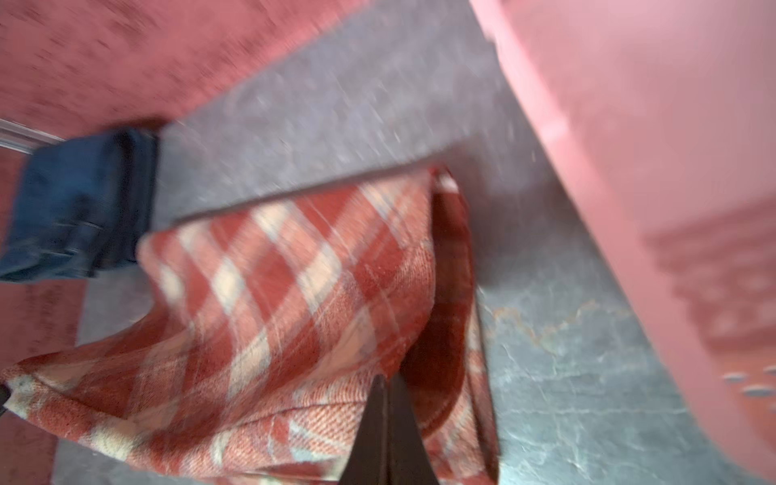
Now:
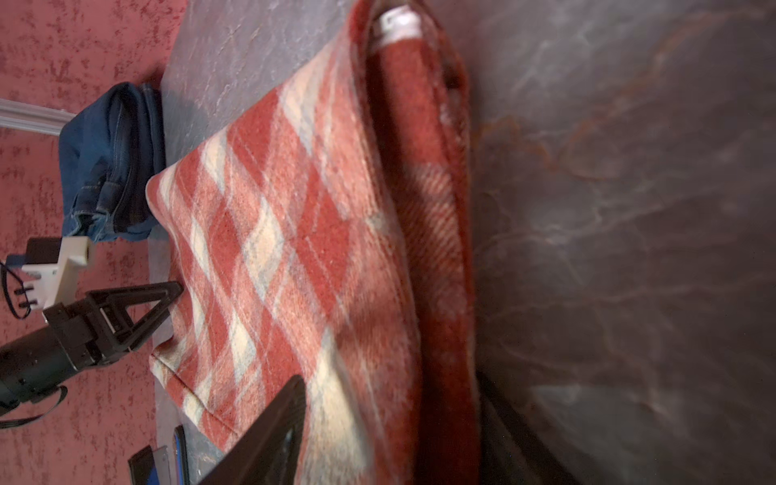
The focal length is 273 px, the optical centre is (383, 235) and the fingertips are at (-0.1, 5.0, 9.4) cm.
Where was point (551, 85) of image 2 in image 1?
[535, 302]
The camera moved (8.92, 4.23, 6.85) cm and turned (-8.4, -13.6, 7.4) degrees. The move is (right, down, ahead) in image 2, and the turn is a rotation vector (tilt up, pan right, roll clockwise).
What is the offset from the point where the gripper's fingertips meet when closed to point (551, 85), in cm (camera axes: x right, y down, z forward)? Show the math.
Same point in image 1: (535, 302)
Lens distortion: small, but non-square pixels can throw off triangulation
Depth by eye: about 7.9 cm
Right of the camera: about 4.9 cm
Down from the camera: about -4.1 cm
From the fingertips = (right, down, depth) - fingertips = (4.9, -4.1, 7.9) - (-0.1, 5.0, 9.4) = (5.0, -9.1, -1.5) cm
Between the fingers? no
